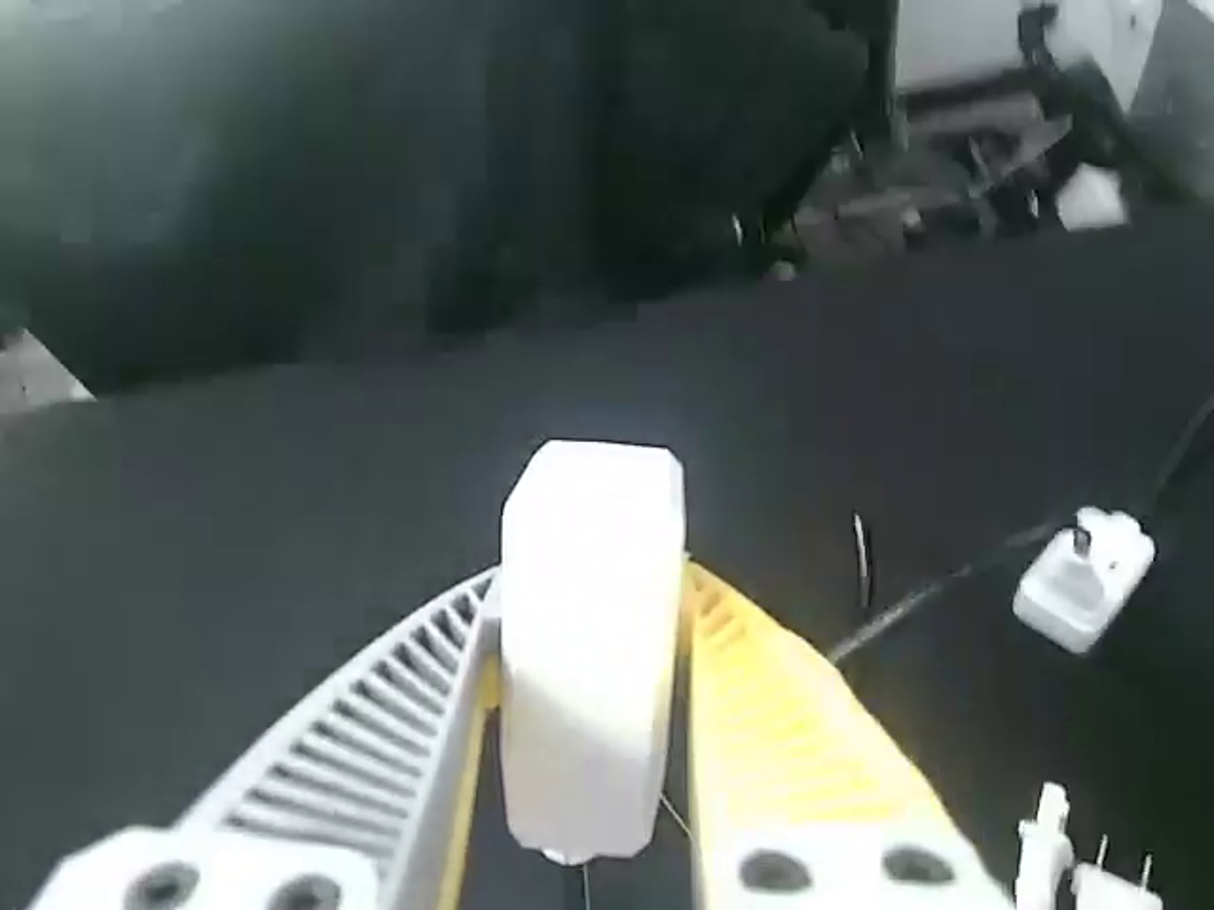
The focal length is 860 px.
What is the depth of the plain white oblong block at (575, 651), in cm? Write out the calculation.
True size ≈ 2.2 cm
Opposite edges: (501, 646), (673, 658)
Apparent size = √((673 - 501)² + (658 - 646)²) = 172 px
Distance = focal length × true size / apparent size = 860 × 2.2 / 172 = 11.0 cm
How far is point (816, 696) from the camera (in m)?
0.095
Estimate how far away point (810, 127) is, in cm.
49.9
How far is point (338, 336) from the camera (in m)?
0.515
